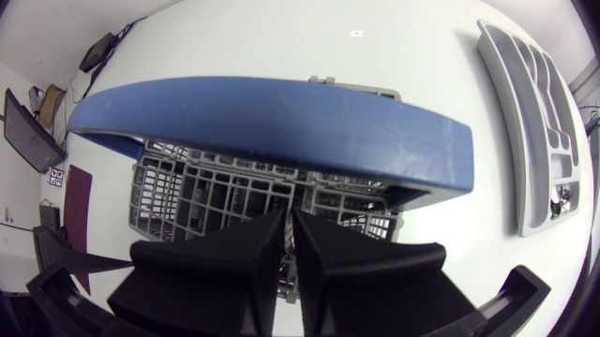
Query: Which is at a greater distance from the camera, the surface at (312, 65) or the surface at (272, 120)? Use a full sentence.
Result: Of the surface at (312, 65) and the surface at (272, 120), the camera is farther from the surface at (312, 65).
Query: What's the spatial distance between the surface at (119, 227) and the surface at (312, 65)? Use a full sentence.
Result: Measured in 3D, the distance from the surface at (119, 227) to the surface at (312, 65) is 45.6 centimeters.
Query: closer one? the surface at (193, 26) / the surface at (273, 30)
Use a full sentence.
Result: Between the surface at (193, 26) and the surface at (273, 30), the lens is nearest to the surface at (273, 30).
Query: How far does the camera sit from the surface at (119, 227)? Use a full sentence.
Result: The range from the camera to the surface at (119, 227) is 29.8 centimeters.
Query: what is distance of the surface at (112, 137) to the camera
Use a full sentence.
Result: The distance between the lens and the surface at (112, 137) is 12.4 centimeters.
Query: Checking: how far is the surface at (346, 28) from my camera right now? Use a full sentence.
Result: Relative to the camera, the surface at (346, 28) sits at a depth of 30.2 centimeters.
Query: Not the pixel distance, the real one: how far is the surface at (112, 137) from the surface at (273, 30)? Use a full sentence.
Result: The 3D distance between the surface at (112, 137) and the surface at (273, 30) comes to 31.6 centimeters.
